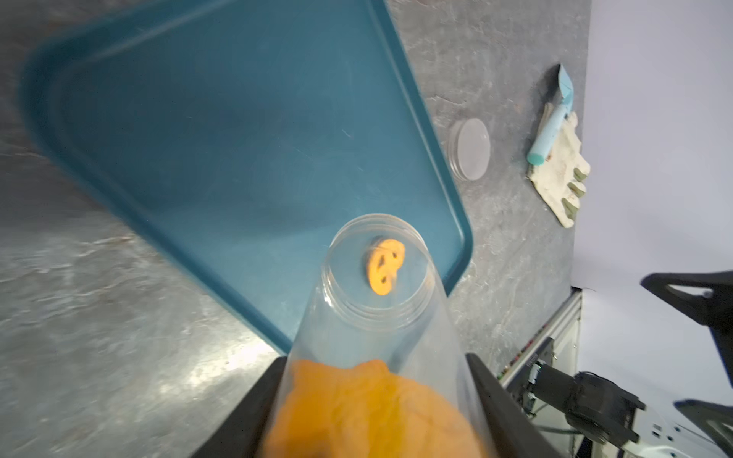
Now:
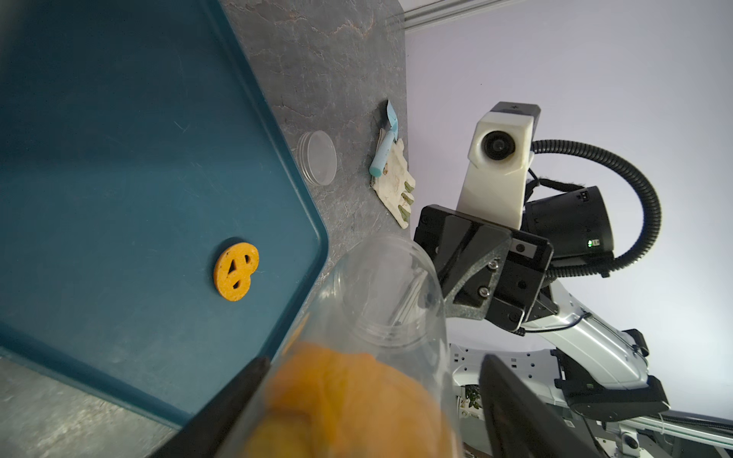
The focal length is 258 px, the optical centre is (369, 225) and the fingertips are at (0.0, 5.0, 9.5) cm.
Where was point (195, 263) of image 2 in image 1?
[352, 256]
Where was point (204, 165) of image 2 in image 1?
[362, 166]
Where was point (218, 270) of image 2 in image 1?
[370, 263]
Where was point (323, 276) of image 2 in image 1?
[463, 280]
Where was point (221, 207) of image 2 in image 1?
[374, 205]
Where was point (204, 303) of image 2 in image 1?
[357, 293]
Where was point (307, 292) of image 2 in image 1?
[447, 293]
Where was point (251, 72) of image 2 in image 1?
[408, 67]
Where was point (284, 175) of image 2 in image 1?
[432, 171]
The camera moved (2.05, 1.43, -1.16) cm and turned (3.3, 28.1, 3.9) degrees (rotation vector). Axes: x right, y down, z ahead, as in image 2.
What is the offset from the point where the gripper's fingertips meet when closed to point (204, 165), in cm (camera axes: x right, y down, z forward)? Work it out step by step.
In image 1: (362, 166)
Lens distortion: small, but non-square pixels can throw off triangulation
Estimated depth ≈ 20.0 cm
Right of the camera ≈ -12.9 cm
Down from the camera ≈ -4.4 cm
From the fingertips = (right, down, depth) − fingertips = (-12.9, -4.4, 20.0) − (0.0, 5.0, 9.5) = (-12.9, -9.4, 10.5) cm
Between the fingers? no
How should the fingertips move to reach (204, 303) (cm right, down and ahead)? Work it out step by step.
In image 1: (357, 293)
Lens distortion: small
Corrected for the turn = (357, 293) rotated by (-3.3, -28.1, -3.9) degrees = (220, 327)
Disparity in y = 327 − 303 = 24 px
Pixels from centre = 327 − 225 = 102 px
Depth = (focal length × move down − pixels from centre × move ahead) / disparity = (258 × 1.43 − 102 × (-1.16)) / 24 = (368.94 − (-118.32)) / 24 = 487.26 / 24 = 20.3 cm
Right of the camera ≈ -13.0 cm
Down from the camera ≈ 5.8 cm
From the fingertips = (right, down, depth) − fingertips = (-13.0, 5.8, 20.3) − (0.0, 5.0, 9.5) = (-13.0, 0.8, 10.8) cm
Between the fingers? no
